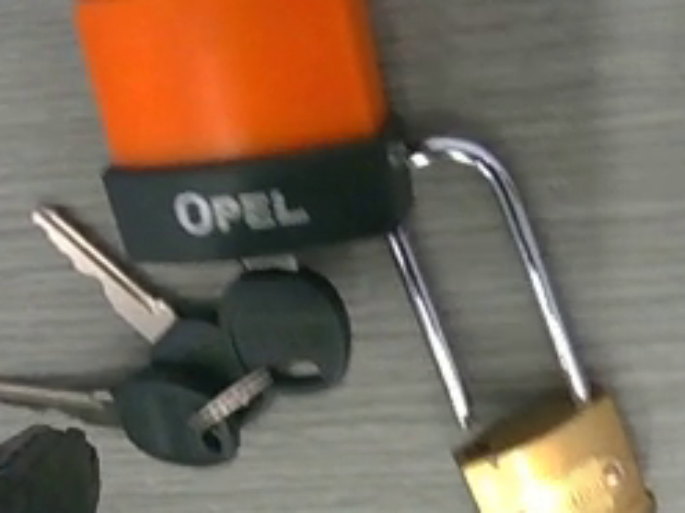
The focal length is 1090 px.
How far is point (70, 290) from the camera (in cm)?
20.1
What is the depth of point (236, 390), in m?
0.194
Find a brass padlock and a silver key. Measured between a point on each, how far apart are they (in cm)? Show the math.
Brass padlock: at (556, 478), depth ≈ 19.0 cm
Silver key: at (136, 304), depth ≈ 19.9 cm
Difference across the image ≈ 8.2 cm
Depth difference = 19.9 - 19.0 = 0.9 cm
Straight-line distance = sqrt(difference across the image^2 + depth difference^2) = sqrt(8.2^2 + 0.9^2) = 8.2 cm
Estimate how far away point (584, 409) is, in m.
0.190
